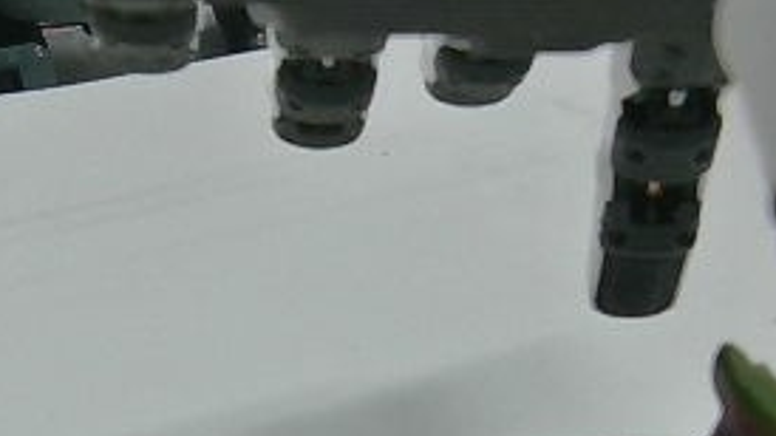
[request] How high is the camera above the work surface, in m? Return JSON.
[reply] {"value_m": 0.207}
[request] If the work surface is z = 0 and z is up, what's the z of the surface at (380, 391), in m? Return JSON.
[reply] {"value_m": 0.000}
